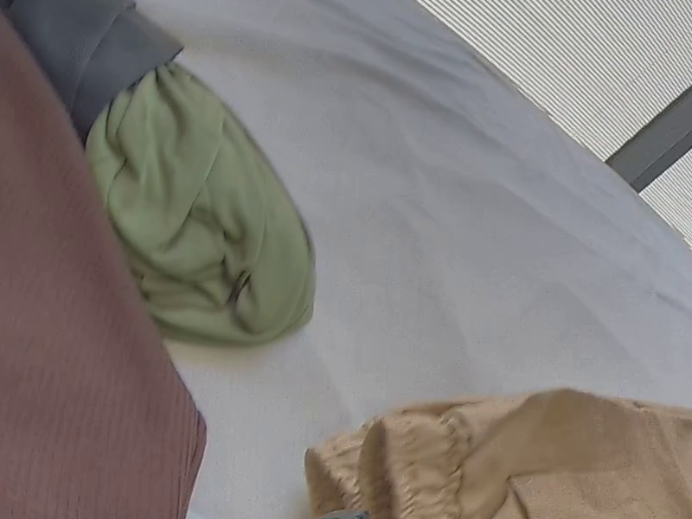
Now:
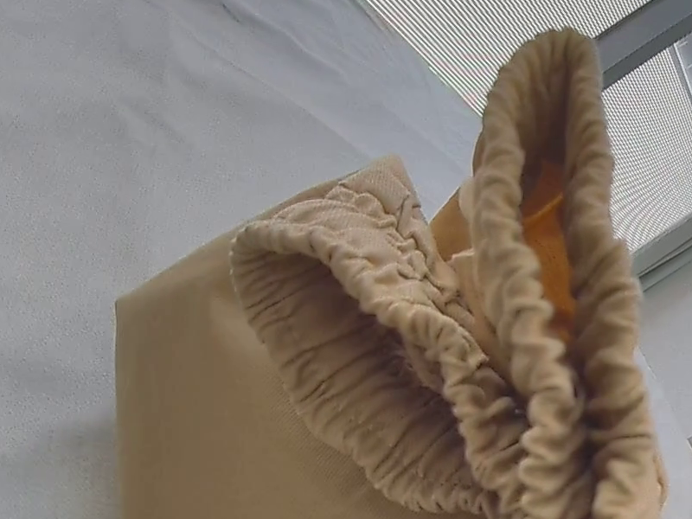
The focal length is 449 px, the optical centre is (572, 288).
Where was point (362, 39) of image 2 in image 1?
[509, 109]
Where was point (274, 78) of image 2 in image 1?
[475, 161]
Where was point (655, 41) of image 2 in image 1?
out of view
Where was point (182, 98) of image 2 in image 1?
[430, 189]
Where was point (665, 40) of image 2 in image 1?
out of view
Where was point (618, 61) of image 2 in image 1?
out of view
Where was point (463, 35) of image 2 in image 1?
[581, 90]
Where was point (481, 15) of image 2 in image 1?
[596, 70]
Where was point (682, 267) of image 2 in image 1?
out of view
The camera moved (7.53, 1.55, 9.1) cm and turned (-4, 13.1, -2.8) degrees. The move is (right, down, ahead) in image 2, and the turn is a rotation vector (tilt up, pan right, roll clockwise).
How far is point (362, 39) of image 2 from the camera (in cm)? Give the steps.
In image 1: (509, 109)
Lens distortion: too large to triangulate
Depth ≈ 68.3 cm
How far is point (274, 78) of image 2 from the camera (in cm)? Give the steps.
In image 1: (475, 161)
Lens distortion: too large to triangulate
Depth ≈ 36.2 cm
